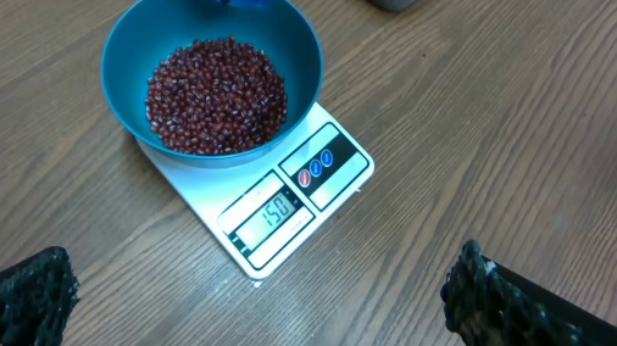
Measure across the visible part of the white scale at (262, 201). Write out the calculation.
True span ~ 15.0 cm
Opposite edges: (197, 215), (319, 106)
Span in the image = sqrt((319 - 197)**2 + (215 - 106)**2) = 164 px
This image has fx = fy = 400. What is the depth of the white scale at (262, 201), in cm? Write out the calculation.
Depth = focal length * true span / span in the image = 400 * 15.0 / 164 = 36.6 cm
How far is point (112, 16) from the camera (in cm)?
44.4
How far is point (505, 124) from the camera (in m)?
0.41
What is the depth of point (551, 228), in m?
0.36
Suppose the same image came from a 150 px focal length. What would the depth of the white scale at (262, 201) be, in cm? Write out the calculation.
Depth = focal length * true span / span in the image = 150 * 15.0 / 164 = 13.7 cm
